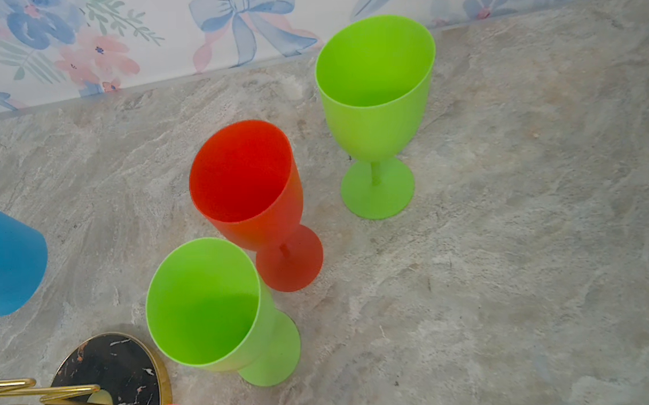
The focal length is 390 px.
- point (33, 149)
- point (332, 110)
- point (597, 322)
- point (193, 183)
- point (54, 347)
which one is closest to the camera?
point (193, 183)

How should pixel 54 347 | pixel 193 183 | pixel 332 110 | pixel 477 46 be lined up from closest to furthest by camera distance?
pixel 193 183
pixel 332 110
pixel 54 347
pixel 477 46

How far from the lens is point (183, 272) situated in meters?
0.270

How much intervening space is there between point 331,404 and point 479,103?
342mm

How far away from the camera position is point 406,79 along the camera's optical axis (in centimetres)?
34.6

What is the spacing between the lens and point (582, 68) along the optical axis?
48.8 cm

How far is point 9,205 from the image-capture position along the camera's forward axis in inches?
20.90

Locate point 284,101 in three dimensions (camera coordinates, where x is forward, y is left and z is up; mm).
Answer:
(534, 61, 124)

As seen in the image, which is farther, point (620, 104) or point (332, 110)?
point (620, 104)

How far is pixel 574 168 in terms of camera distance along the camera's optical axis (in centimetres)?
43.6

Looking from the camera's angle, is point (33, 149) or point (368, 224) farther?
point (33, 149)

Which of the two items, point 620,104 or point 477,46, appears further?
point 477,46

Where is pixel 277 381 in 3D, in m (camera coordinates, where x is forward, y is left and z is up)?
(0.366, 0.048, -0.166)

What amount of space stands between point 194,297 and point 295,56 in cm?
39.8

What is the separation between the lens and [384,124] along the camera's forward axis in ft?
1.013

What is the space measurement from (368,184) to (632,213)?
0.731 ft

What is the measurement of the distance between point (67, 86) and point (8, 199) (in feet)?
0.689

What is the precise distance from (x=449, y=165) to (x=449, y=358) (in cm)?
19.0

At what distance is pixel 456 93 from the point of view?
0.498 m

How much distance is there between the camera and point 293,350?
0.379 meters

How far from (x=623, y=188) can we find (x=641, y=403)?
17.4cm

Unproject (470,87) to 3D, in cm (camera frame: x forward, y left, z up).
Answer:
(49.8, -15.4, 11.6)

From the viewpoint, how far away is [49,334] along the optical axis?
0.419 m
